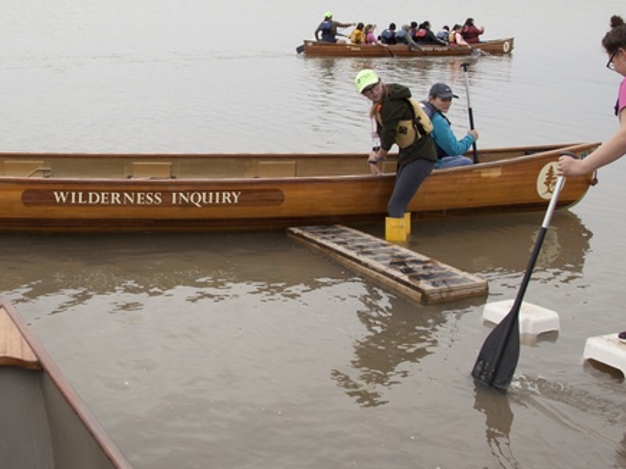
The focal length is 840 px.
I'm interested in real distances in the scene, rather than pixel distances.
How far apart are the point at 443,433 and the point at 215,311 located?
2.69 m

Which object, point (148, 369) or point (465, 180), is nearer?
point (148, 369)

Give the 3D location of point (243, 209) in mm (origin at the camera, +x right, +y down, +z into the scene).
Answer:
(-817, -295, 9888)

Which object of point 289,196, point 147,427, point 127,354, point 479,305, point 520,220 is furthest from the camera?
point 520,220

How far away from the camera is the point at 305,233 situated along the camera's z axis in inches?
397

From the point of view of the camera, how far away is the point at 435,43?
33.7 metres

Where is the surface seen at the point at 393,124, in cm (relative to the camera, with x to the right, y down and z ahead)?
(91, -128, 994)

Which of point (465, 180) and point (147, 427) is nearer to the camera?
point (147, 427)

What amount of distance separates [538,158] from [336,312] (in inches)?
181

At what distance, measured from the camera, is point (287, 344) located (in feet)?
23.8

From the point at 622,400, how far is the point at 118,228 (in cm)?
553

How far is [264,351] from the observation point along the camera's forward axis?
23.2 feet

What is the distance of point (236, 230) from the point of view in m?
10.2

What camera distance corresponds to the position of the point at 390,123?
9.94 meters

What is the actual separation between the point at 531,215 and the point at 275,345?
5998 millimetres

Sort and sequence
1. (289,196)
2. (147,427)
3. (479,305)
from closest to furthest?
(147,427) → (479,305) → (289,196)

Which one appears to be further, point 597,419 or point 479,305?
point 479,305

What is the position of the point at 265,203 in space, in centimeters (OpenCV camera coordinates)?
(-57, -37, 995)

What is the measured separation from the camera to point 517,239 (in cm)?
1117

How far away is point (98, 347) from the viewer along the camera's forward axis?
6917 millimetres

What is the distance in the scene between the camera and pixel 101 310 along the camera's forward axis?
773cm

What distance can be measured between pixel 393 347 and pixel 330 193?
3.23m

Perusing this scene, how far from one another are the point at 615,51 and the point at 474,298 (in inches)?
127
